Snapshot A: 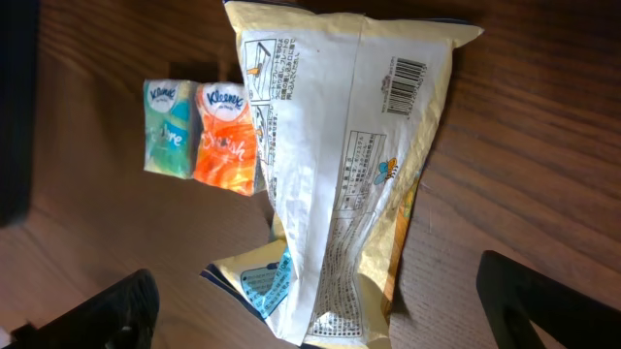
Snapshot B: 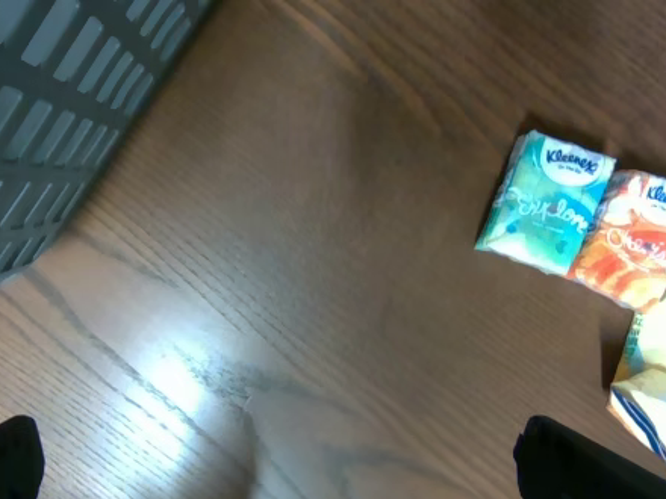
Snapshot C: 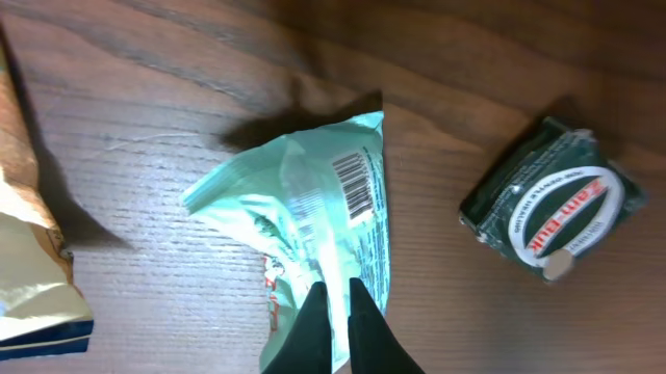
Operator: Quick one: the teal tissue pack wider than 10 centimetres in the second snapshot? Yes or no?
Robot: no
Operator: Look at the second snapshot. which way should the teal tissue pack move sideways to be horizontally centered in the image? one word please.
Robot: left
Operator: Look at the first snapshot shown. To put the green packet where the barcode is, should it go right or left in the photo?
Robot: right
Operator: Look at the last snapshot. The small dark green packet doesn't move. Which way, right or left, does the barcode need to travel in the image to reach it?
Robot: right
